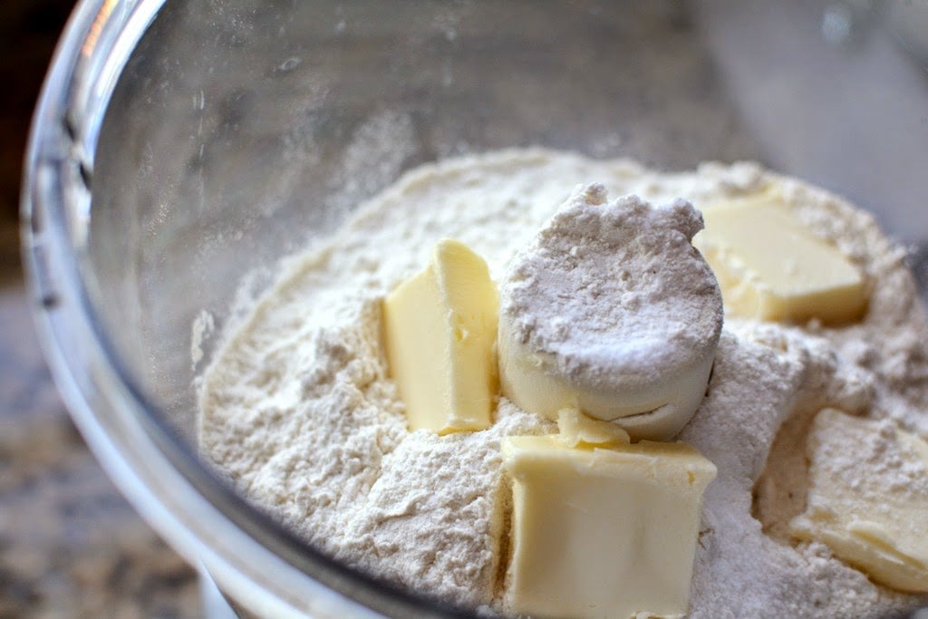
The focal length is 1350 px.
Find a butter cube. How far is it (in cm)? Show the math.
Pixel: (445, 342)
Endpoints: (445, 432), (447, 239)
Span in the image = √((447 − 445)² + (432 − 239)²) = 193 px
Actual span ≈ 3.5 cm
Distance = focal length × actual span / span in the image = 1350 × 3.5 / 193 = 24.5 cm
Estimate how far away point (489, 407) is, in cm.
24.1
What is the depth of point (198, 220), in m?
0.272
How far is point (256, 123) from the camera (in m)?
0.284
